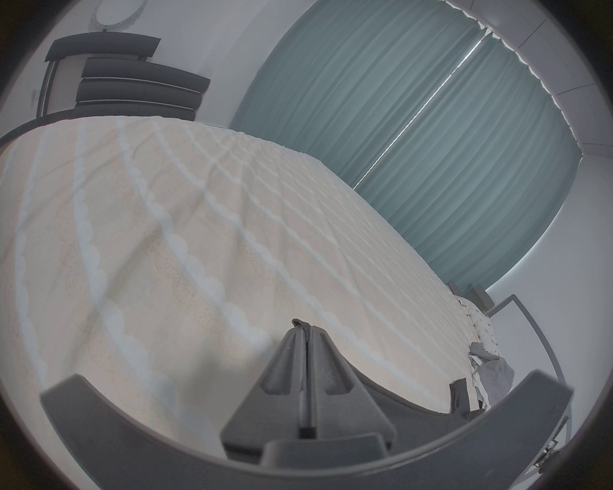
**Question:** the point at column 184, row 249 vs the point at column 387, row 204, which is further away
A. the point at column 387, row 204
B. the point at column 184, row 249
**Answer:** A

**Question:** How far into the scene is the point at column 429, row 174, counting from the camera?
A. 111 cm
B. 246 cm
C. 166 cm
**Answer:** A

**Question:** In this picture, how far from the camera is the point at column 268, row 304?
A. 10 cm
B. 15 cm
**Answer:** B

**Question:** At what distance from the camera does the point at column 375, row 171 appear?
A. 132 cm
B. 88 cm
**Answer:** A

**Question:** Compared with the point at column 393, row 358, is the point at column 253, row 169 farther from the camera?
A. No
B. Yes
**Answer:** B

